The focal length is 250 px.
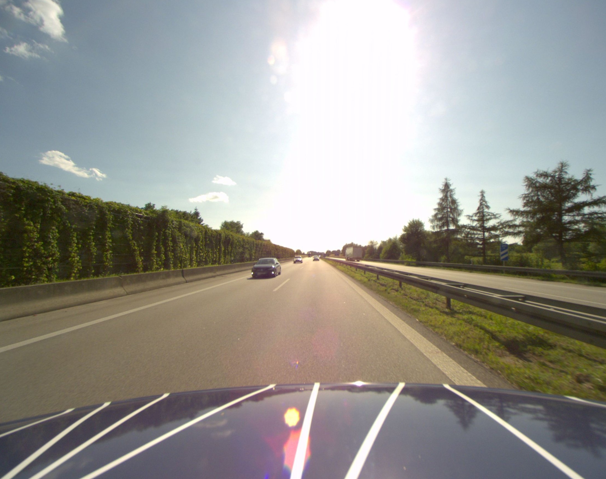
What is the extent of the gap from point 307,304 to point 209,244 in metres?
18.1

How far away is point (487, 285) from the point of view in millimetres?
12820

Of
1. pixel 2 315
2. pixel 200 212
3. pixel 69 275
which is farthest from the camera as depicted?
pixel 200 212

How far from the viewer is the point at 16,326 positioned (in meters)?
6.97

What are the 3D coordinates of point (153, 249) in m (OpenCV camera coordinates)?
(-9.01, 0.65, 15.84)

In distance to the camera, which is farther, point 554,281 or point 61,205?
point 554,281

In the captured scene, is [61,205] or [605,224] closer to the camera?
[61,205]

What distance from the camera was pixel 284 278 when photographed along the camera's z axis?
18469 millimetres

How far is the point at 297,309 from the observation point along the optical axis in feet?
25.2

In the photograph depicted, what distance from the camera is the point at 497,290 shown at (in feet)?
35.6

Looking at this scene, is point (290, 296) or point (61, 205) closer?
point (290, 296)

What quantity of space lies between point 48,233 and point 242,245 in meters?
24.3

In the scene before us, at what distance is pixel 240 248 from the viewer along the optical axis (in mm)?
33358

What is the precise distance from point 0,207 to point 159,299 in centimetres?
561

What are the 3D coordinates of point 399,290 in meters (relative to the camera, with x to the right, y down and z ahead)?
(4.06, 2.15, 10.14)

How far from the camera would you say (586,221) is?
55.7 ft

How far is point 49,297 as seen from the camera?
830cm

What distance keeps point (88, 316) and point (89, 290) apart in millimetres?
2233

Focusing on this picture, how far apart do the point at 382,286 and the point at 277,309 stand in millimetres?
6007

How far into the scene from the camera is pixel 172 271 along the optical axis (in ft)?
57.5

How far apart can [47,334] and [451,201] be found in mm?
41475

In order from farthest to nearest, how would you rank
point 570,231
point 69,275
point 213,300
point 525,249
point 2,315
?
point 525,249 → point 570,231 → point 69,275 → point 213,300 → point 2,315

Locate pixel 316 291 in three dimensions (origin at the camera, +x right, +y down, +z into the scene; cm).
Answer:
(64, 236, 1107)
